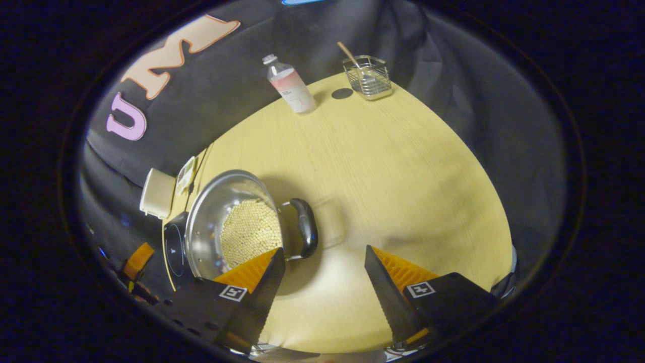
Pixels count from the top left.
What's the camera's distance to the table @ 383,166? Maybe 0.238 metres.
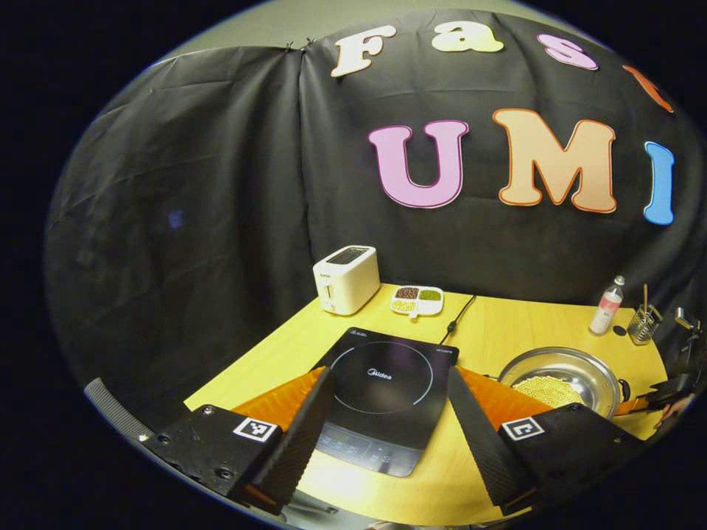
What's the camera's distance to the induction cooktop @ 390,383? Maybe 0.364 metres.
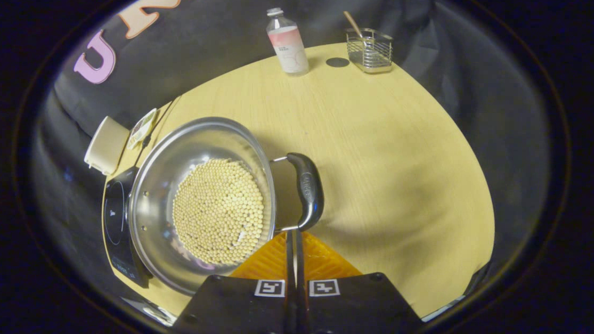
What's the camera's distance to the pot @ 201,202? Maybe 0.235 metres.
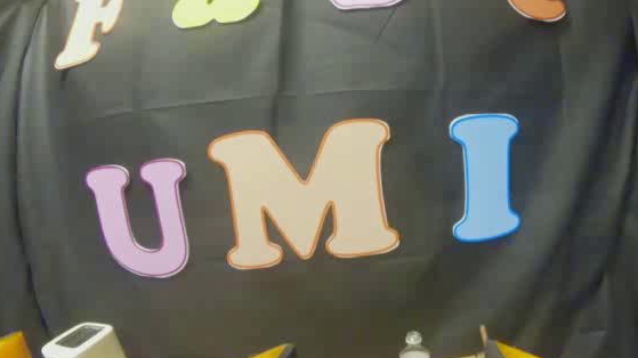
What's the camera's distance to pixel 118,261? Maybe 0.783 metres.
